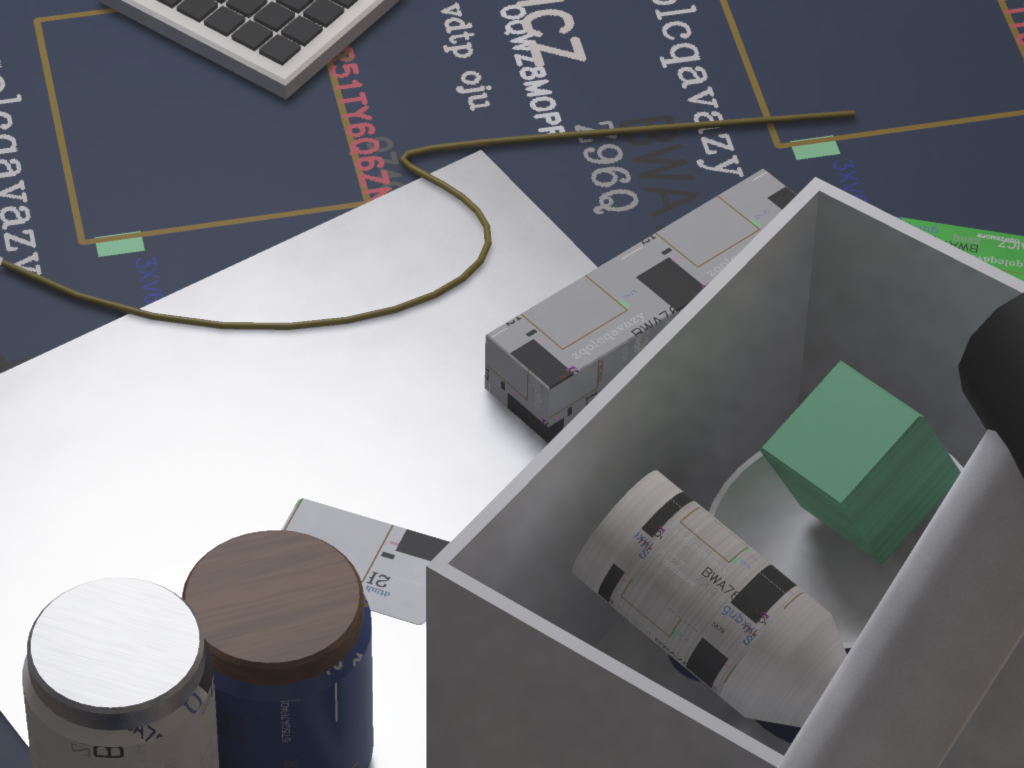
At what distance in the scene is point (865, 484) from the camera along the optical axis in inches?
70.52

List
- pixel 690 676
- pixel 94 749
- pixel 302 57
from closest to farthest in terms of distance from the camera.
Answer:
pixel 94 749 < pixel 690 676 < pixel 302 57

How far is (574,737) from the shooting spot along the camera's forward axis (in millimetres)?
1753

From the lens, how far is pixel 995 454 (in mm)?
1380

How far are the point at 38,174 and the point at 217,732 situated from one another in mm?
439

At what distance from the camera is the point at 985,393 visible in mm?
1384

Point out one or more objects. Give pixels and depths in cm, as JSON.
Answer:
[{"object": "block", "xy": [861, 462], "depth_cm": 179.5}]

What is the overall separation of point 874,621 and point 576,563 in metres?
0.38

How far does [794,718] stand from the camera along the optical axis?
1.76 metres

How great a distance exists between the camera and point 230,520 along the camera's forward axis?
1.99 m

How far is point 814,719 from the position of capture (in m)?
1.42

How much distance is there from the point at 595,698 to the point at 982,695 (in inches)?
13.39

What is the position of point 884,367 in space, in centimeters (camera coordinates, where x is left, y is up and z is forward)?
(-17.7, 0.8, 195.4)

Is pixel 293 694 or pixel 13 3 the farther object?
pixel 13 3

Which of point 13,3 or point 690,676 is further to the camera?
point 13,3

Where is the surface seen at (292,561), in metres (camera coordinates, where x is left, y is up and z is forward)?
(0.098, -0.079, 1.823)

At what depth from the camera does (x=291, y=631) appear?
179.5 centimetres

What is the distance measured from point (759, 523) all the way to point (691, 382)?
0.07 meters
